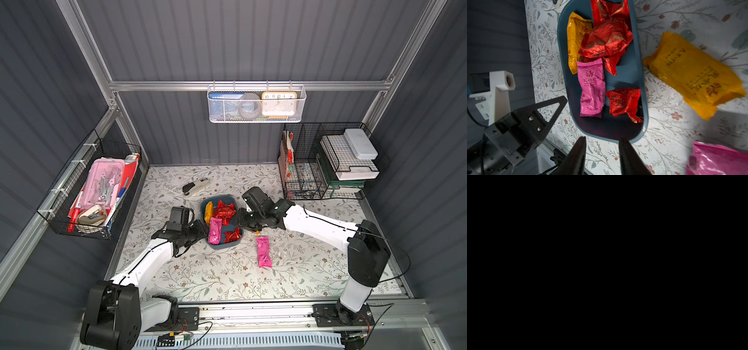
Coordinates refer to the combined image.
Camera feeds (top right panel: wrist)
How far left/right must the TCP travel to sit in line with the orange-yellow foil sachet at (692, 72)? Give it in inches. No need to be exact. My estimate is 4 in right.
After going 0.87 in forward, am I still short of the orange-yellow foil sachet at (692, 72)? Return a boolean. true
